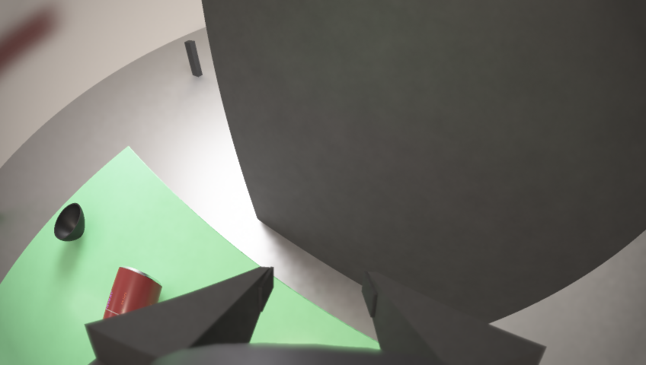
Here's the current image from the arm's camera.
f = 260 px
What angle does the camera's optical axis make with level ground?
50 deg
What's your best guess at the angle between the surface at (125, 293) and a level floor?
17 deg
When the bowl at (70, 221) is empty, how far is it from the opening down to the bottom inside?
4 cm
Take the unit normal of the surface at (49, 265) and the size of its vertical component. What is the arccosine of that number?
0 deg
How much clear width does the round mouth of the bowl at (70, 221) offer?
8 cm
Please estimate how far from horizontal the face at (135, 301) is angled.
44 deg
